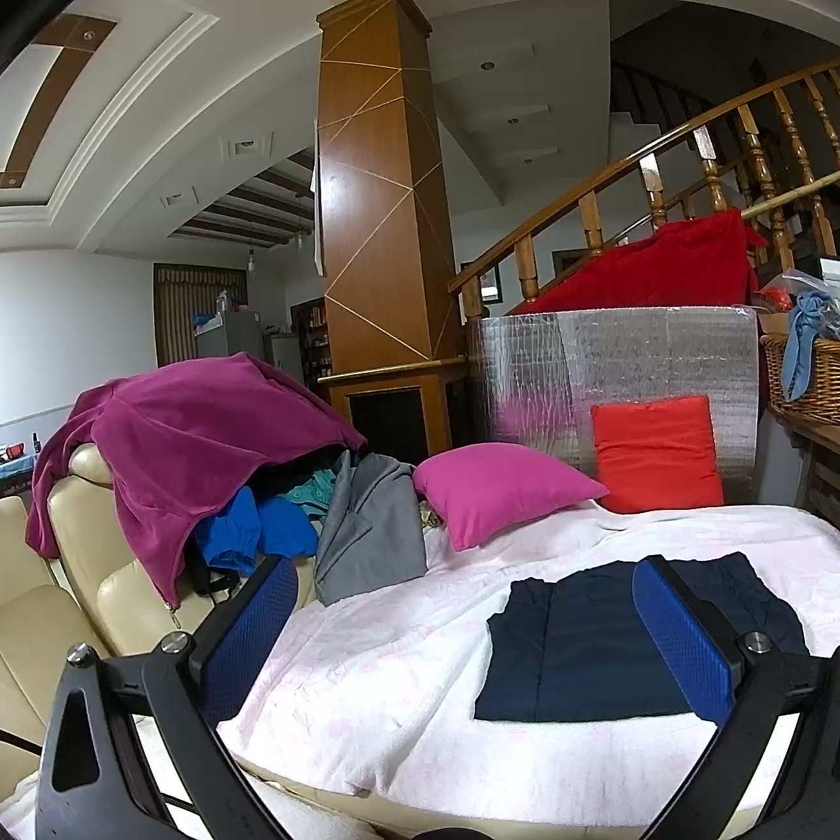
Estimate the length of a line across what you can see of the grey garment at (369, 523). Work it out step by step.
Real size ≈ 24.0 cm
Edge pixels: (321, 530), (419, 517)
Apparent size = √((419 − 321)² + (530 − 517)²) = 99 px
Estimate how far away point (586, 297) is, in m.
1.201
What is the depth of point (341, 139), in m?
1.081
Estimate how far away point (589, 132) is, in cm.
279.7
